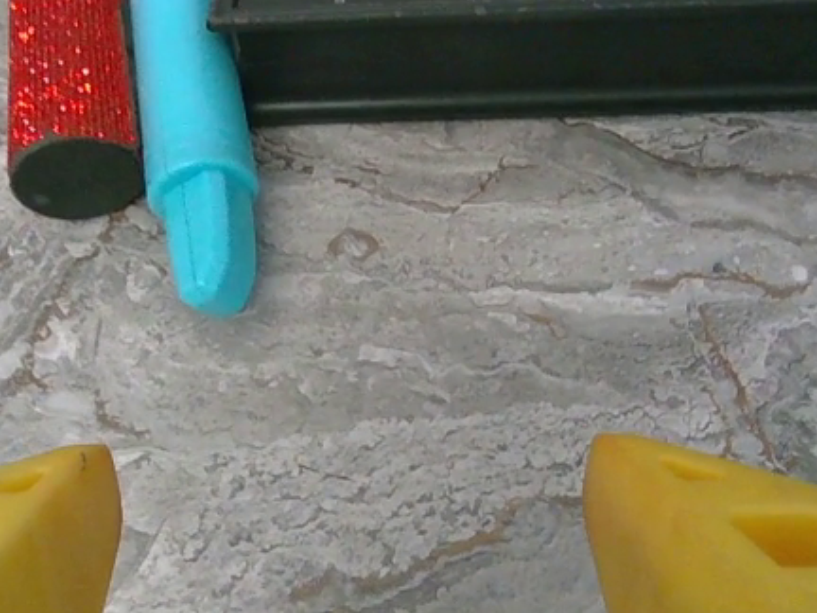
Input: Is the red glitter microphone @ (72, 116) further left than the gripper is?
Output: Yes
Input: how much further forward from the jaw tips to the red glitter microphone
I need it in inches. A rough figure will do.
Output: 5 inches
